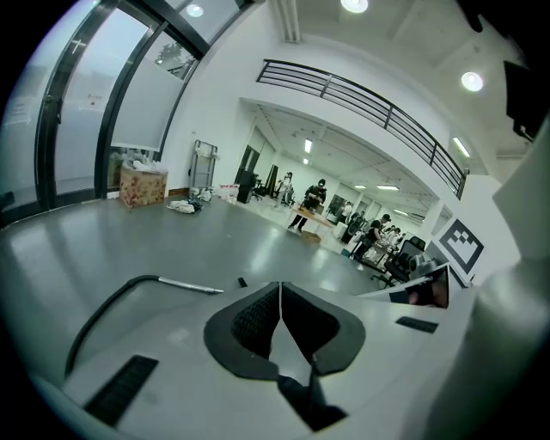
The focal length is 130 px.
Prompt: Depth to the spot at <214, 141>, please.
Response: approximately 2.25 meters

Prompt: If I'm looking through this camera, how far away is the spot at <310, 204>?
Response: approximately 3.35 meters

Prompt: The spot at <258, 216> or the spot at <217, 213>: which one is nearer the camera?
Response: the spot at <217, 213>

Prompt: I'd like the distance from the camera to the spot at <194, 180>.
Response: approximately 2.13 meters

Prompt: Please determine whether the spot at <241, 109> is closer to the camera than the spot at <200, 297>. Write 1 for yes and 0 for no.
Response: 0

Prompt: Please give distance of the spot at <214, 141> from the spot at <258, 216>.
Response: approximately 1.83 meters

